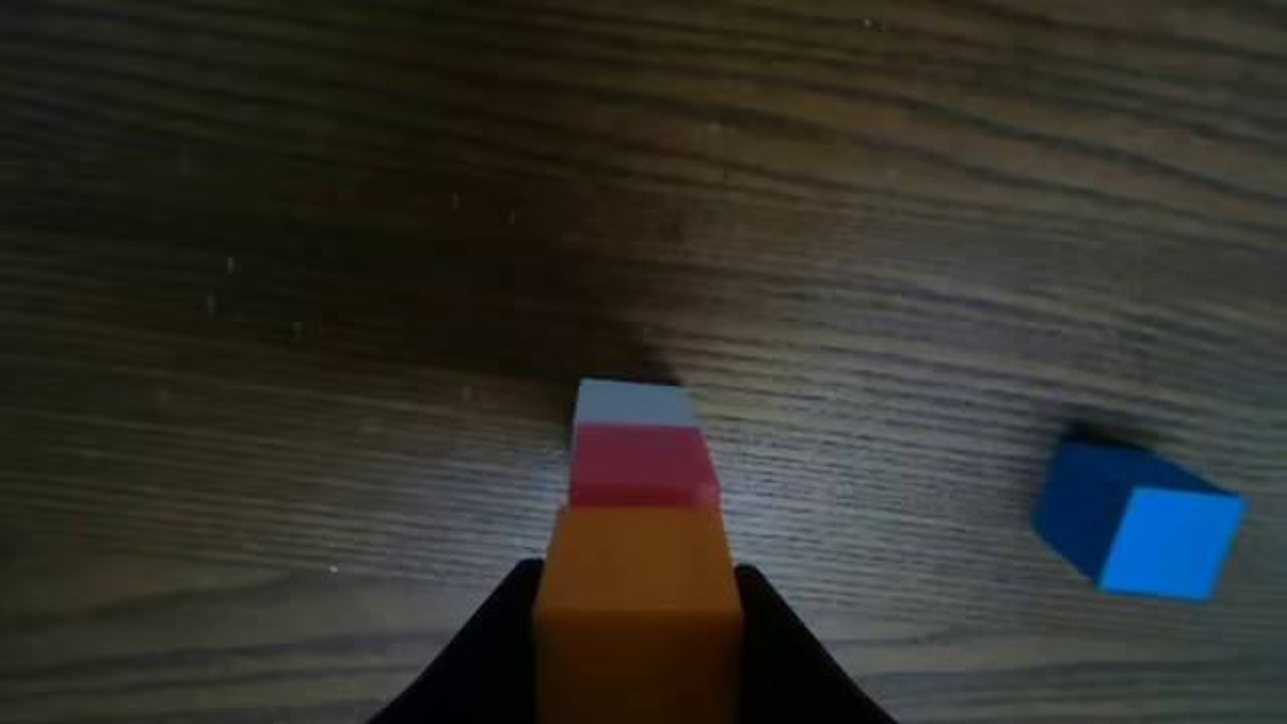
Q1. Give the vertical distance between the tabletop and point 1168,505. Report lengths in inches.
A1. ~1.0 inches

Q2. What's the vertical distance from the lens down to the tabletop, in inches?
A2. ~6.0 inches

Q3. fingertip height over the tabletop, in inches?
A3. ~2.7 inches

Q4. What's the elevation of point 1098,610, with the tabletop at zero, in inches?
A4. ~0.0 inches

